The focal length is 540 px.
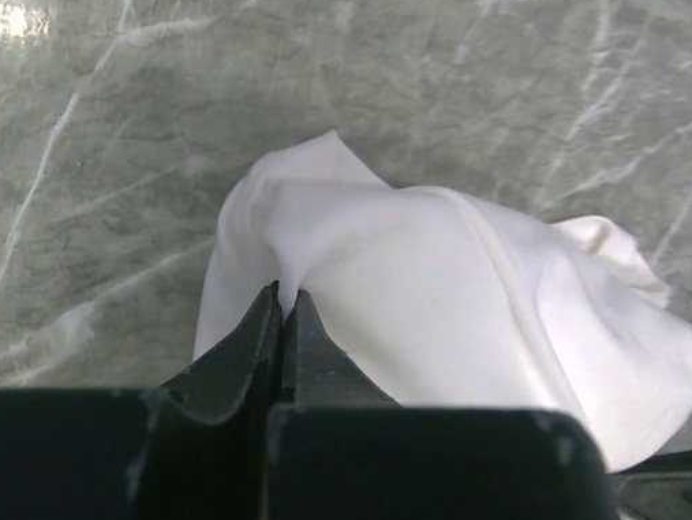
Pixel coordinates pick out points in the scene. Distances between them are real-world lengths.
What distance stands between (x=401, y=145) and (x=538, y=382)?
0.107m

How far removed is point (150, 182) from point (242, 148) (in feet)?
0.108

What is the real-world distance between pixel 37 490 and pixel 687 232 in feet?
1.186

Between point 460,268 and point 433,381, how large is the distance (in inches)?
1.65

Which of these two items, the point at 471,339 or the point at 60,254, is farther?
the point at 471,339

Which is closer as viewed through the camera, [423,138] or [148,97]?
[148,97]

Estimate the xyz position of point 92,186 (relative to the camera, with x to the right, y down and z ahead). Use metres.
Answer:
(-0.080, -0.023, 0.163)

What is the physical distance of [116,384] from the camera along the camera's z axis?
186 millimetres

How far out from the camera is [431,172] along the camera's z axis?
0.222m

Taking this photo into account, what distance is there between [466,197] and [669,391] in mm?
135

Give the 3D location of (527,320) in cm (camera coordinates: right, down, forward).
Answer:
(7.0, 2.3, 21.1)

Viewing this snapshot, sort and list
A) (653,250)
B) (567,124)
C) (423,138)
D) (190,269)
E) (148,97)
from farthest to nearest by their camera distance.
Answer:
(653,250) > (567,124) > (423,138) > (190,269) > (148,97)

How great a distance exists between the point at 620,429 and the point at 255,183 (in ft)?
0.635

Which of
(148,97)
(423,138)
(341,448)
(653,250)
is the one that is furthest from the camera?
(653,250)

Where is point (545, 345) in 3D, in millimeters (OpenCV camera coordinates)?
(77, 33, 215)

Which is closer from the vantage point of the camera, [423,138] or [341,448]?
[341,448]

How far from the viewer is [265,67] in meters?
0.177

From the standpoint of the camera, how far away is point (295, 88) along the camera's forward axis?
7.27 inches

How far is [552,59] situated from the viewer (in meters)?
0.235

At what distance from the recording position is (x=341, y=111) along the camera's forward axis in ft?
0.641

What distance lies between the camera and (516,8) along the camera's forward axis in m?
0.218

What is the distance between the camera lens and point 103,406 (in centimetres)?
3.3

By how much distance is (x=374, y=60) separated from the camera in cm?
19.6
